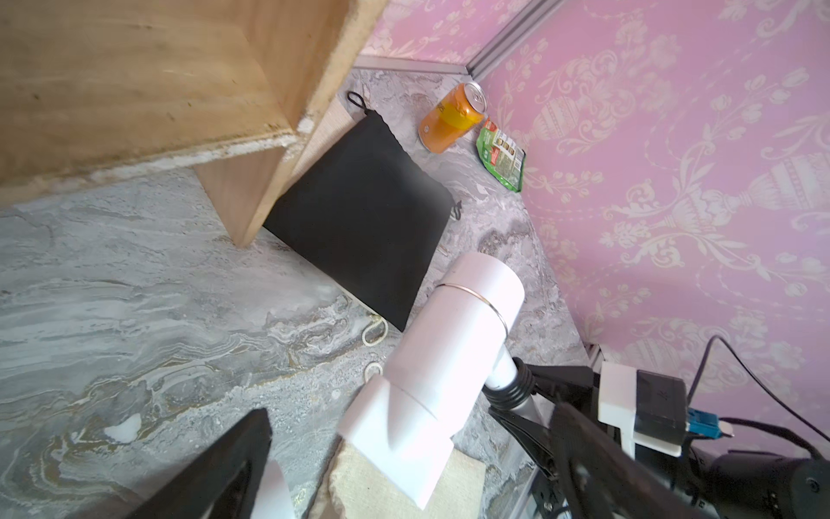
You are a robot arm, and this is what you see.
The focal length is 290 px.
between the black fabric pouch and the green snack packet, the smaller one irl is the green snack packet.
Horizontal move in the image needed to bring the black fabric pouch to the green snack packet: right.
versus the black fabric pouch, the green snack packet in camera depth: farther
